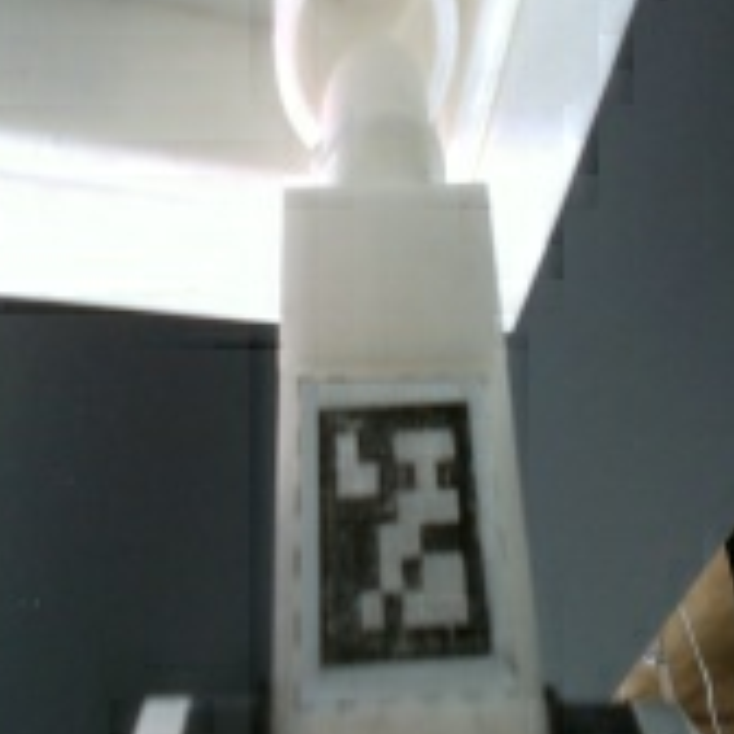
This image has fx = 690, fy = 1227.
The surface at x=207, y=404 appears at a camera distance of 21.9 cm.
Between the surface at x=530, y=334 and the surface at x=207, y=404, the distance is 10.3 cm.
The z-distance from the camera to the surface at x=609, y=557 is 29.4 cm.
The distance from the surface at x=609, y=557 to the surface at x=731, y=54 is 15.1 cm.
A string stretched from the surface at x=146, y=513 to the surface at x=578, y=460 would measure 15.7 cm.
